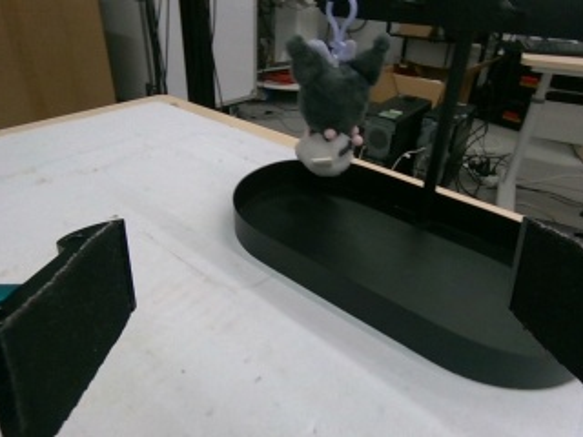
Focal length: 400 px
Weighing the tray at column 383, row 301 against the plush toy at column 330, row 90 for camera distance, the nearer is the tray.
